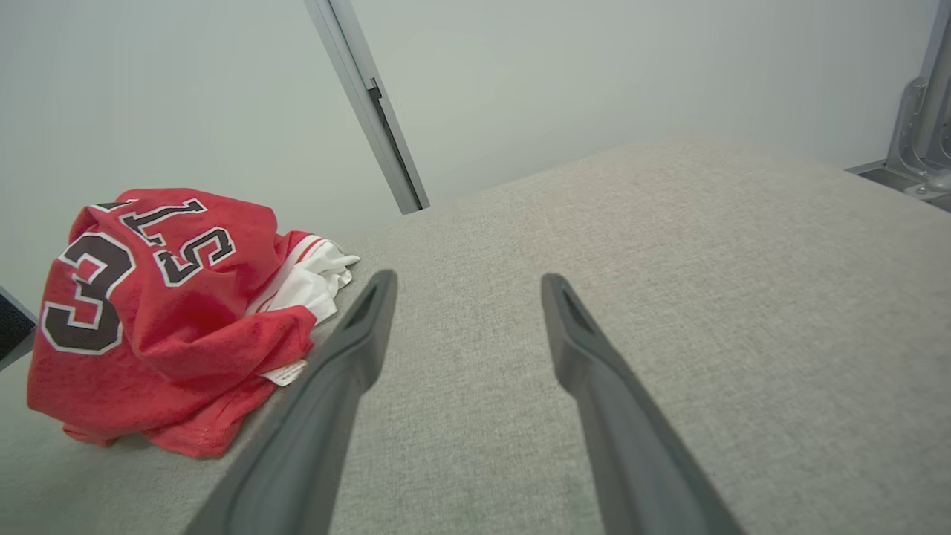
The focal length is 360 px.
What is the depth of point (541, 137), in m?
0.693
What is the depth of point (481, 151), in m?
0.703
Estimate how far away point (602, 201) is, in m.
0.325
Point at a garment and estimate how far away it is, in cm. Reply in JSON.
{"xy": [164, 311], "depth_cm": 19.5}
